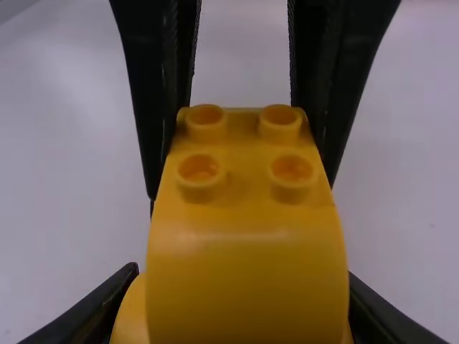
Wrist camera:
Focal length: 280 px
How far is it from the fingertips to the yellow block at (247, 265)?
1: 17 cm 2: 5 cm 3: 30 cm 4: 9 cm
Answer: 2
